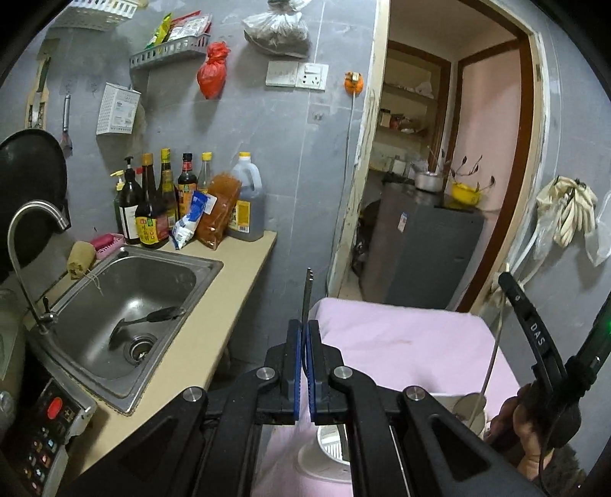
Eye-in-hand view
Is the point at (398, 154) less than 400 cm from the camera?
yes
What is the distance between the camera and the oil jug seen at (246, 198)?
Judging by eye, the oil jug seen at (246, 198) is 61.4 cm from the camera.
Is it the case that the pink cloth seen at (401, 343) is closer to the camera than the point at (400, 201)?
yes
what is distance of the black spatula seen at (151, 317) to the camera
The camera is separated from the black spatula seen at (151, 317) by 39.9 cm.
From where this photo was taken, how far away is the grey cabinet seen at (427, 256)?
Judging by eye, the grey cabinet seen at (427, 256) is 113.7 cm from the camera.
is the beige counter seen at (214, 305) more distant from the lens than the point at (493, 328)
no
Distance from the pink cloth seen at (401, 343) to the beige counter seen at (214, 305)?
The direct distance between the beige counter seen at (214, 305) and the pink cloth seen at (401, 343) works out to 36.7 cm.
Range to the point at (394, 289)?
The camera depth at the point at (394, 289) is 125.4 cm.
